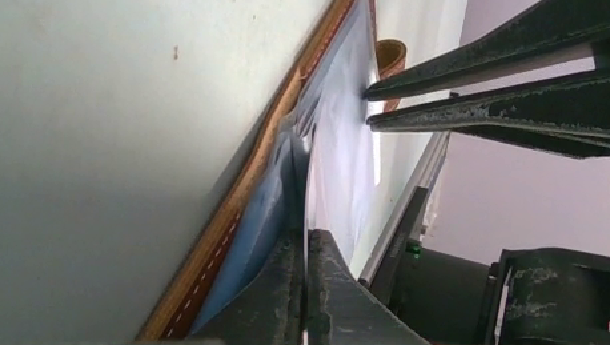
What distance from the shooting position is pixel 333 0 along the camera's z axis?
0.159m

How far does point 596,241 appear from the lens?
0.664 m

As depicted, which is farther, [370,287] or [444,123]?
[370,287]

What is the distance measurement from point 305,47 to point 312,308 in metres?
0.076

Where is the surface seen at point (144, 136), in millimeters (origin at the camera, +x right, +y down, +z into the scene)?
(-25, -6, 88)

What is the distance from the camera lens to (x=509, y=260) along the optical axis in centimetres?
38.3

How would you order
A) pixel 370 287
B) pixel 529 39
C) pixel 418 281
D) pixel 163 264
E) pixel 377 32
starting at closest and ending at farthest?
1. pixel 163 264
2. pixel 529 39
3. pixel 377 32
4. pixel 370 287
5. pixel 418 281

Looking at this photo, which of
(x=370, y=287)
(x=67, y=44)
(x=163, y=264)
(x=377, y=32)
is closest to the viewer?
(x=67, y=44)

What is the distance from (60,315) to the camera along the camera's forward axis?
7.9cm

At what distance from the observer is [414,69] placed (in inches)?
6.78

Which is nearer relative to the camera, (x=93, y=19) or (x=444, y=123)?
(x=93, y=19)

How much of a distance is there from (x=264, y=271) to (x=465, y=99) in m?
0.084

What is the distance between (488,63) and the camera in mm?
157

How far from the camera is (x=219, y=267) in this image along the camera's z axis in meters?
0.113

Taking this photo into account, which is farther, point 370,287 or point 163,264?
point 370,287

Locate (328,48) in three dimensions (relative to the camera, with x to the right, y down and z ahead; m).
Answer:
(0.006, -0.033, 0.152)

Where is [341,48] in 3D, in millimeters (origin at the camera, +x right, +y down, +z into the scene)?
(10, -35, 161)

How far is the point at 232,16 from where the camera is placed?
0.345 ft

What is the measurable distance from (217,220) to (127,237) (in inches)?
1.07

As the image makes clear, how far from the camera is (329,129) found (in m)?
0.162

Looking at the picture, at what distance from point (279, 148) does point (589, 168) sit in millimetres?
603

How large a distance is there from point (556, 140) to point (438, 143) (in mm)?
386
